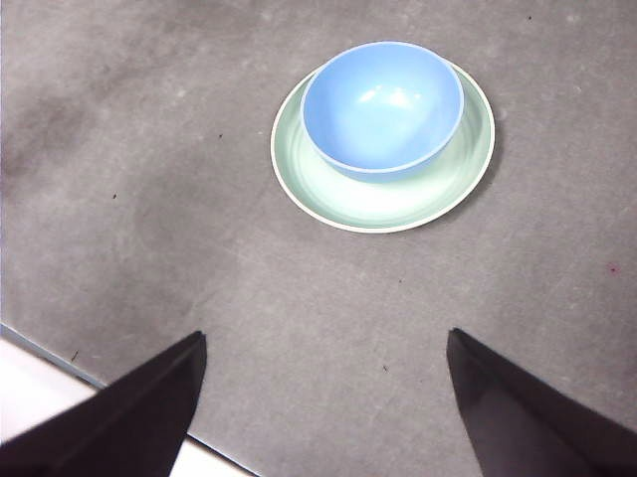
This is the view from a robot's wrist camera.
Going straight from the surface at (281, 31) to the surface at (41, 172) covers 30.4 cm.
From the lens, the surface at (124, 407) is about 8.3 cm away.
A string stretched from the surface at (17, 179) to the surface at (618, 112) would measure 60.1 cm.
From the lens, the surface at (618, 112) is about 40.5 cm away.
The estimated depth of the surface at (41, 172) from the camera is 48.1 cm.
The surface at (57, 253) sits 43.6 cm from the camera.
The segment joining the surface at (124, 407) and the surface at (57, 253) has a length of 41.8 cm.
